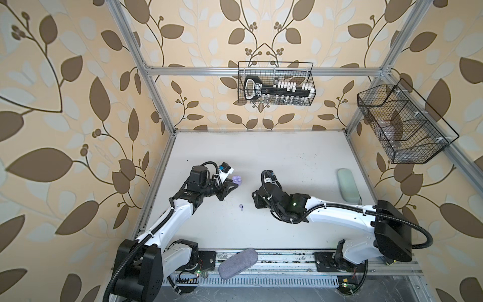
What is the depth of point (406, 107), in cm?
76.9
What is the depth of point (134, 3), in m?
0.745
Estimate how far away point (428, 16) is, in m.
0.731
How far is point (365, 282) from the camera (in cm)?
69.1
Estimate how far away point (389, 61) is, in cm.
87.5
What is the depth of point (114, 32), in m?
0.763
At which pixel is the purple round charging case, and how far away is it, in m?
(237, 179), 0.820 m
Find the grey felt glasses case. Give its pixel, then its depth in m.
(246, 259), 0.729 m
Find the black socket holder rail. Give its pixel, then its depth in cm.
(288, 93), 84.0 cm
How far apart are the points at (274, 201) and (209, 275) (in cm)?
42.1
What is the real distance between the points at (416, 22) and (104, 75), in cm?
125.3
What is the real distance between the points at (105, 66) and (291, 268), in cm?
106.2
